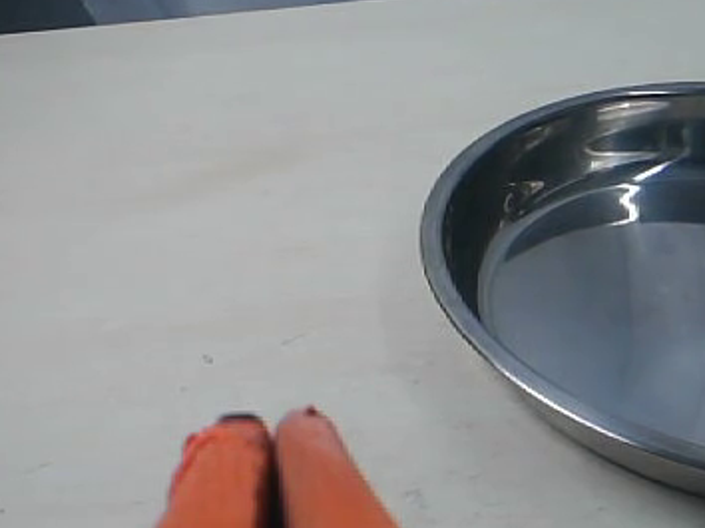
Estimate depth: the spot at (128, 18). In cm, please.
~86.9 centimeters
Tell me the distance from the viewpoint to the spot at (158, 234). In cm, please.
~47.5 centimeters
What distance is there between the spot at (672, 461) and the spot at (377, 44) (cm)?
~40.7 centimeters
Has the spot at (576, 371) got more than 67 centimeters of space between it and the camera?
No
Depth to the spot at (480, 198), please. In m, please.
~0.441 meters
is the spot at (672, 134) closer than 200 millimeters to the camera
No
